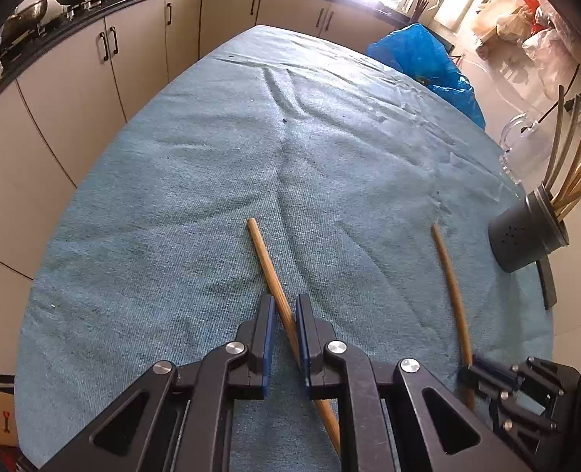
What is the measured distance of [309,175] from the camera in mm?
174

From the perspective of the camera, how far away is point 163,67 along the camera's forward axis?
0.867 metres

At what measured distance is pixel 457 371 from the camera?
0.441 feet

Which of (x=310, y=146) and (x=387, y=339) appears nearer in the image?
(x=387, y=339)

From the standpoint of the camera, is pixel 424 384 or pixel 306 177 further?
pixel 306 177

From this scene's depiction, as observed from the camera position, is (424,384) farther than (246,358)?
No

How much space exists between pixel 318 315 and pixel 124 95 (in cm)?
112.6

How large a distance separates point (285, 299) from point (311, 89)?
0.232 metres

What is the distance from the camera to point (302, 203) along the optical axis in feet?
0.532

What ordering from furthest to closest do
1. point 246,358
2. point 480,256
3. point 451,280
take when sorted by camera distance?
point 480,256
point 451,280
point 246,358

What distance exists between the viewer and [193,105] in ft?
0.595

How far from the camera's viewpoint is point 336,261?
14.9cm

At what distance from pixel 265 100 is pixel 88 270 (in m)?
0.211

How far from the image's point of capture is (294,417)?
0.102 metres

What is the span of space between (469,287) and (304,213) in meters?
0.172

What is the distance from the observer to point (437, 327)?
148mm

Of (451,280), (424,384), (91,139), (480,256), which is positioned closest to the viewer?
(424,384)

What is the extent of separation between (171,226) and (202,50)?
5.315 feet

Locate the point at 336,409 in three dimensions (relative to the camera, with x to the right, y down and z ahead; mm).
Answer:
(27, 99, 108)

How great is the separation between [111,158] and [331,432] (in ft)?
0.780

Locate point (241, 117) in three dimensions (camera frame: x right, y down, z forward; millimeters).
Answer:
(-43, -105, 187)

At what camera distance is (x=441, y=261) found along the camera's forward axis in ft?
0.575

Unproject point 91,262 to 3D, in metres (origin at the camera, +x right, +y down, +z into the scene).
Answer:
(-0.121, 0.016, 0.106)
